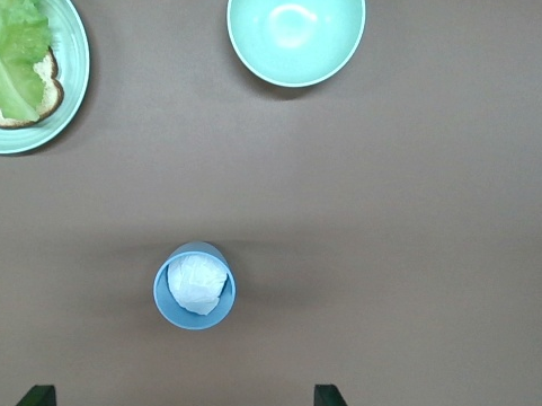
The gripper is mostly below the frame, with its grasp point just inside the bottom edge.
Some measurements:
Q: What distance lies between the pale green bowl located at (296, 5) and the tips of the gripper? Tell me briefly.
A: Something like 432 mm.
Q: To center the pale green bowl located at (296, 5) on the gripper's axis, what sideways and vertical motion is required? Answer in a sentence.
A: You'd move 97 mm to the right and 273 mm up.
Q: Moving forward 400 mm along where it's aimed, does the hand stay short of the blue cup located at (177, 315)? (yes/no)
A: no
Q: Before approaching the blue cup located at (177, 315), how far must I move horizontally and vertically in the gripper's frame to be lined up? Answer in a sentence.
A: Aligning the claw with the blue cup located at (177, 315) in the gripper's own frame takes 28 mm to the left and 50 mm down.
